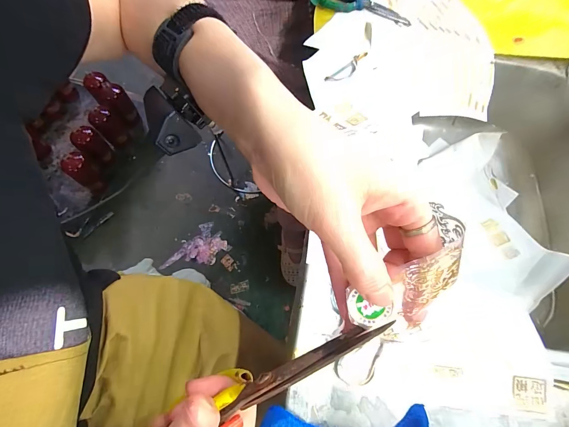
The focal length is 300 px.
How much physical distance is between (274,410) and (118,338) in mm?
191

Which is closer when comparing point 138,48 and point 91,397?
point 138,48

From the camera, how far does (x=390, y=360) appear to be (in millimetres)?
304

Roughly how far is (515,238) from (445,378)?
31.4cm

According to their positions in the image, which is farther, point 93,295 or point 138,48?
point 93,295

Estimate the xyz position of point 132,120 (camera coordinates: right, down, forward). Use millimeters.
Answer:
(-591, -363, 1155)

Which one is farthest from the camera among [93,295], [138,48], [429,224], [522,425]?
[93,295]

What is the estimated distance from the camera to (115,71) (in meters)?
1.229

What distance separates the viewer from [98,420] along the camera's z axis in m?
0.305

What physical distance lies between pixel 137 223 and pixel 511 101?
1.173 meters

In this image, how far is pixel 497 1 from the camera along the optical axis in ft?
1.690

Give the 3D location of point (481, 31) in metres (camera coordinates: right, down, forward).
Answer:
(0.314, -0.290, 0.472)

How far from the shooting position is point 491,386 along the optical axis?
29.3 centimetres

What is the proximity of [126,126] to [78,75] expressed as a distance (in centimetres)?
41.2

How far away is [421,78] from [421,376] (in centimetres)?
40.4

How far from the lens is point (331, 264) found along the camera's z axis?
0.668 ft

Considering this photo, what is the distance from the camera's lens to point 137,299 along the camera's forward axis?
1.253 ft

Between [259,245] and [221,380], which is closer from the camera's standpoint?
[221,380]

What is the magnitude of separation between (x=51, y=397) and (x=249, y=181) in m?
1.057

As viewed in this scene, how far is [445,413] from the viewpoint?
0.287 m

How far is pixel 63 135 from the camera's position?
1.148 metres

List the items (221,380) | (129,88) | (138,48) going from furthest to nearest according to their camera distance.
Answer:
(129,88) → (138,48) → (221,380)

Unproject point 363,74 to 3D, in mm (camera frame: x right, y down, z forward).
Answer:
(120, -209, 448)
